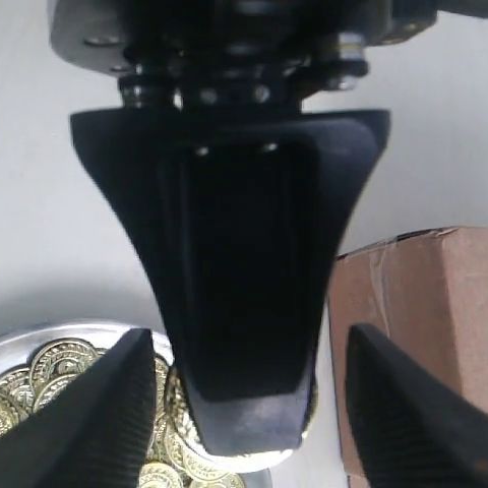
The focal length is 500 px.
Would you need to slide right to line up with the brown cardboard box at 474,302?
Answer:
Yes
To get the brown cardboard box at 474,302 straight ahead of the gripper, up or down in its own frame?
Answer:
Down
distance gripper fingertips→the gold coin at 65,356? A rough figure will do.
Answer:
Approximately 16 centimetres
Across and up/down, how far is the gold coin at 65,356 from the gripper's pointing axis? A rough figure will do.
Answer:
Left 9 centimetres, then down 8 centimetres
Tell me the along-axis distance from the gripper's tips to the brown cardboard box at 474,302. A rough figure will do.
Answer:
Approximately 11 centimetres
